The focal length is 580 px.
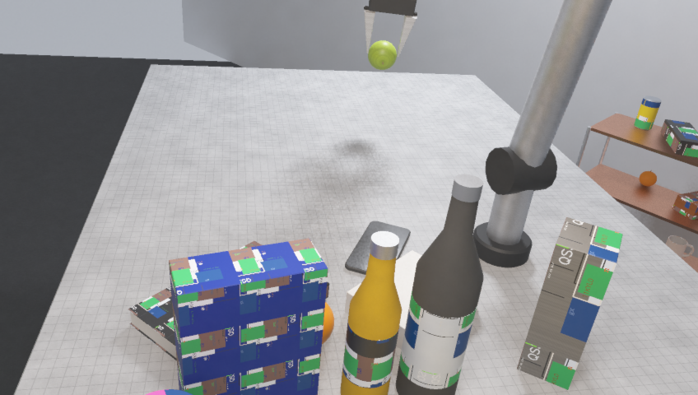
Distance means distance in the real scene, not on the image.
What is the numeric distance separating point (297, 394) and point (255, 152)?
720 mm

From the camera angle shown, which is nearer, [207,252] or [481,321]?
[481,321]

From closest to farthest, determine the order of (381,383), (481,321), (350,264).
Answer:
(381,383) → (481,321) → (350,264)

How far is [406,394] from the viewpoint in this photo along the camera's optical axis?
71.1 centimetres

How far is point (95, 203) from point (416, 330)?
68.5 cm

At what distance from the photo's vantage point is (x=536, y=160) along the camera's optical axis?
90.7 centimetres

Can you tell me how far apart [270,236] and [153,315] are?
283 mm

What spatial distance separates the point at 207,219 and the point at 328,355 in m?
0.393

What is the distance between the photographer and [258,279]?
0.579m

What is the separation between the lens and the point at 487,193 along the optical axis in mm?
1225

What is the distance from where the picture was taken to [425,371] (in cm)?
67.7

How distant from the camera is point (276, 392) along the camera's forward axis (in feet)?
2.190

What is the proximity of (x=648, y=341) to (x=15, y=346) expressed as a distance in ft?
6.453

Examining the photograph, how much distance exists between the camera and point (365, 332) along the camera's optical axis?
2.103 ft

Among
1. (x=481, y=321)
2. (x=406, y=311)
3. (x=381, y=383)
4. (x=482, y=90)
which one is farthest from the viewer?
(x=482, y=90)

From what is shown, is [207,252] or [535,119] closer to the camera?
[535,119]

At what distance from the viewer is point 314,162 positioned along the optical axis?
128.5 centimetres

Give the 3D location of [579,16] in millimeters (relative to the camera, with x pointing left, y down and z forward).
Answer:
(-306, -241, 770)

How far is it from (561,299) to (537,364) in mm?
111

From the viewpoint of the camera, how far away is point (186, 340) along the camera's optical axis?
57.9 cm

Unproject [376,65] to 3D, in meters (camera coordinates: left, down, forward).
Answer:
(-0.065, -0.311, 1.362)

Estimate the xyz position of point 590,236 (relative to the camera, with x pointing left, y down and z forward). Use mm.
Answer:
(-294, 48, 704)
